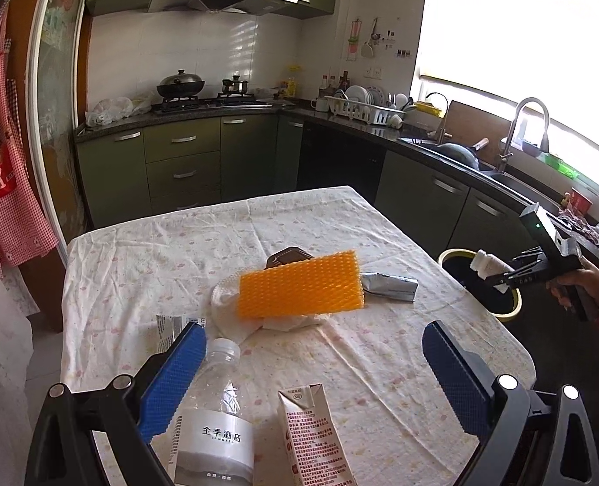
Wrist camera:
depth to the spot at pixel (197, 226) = 44.6 centimetres
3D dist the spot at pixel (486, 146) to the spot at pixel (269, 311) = 134.8 centimetres
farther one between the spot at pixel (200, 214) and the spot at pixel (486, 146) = the spot at pixel (486, 146)
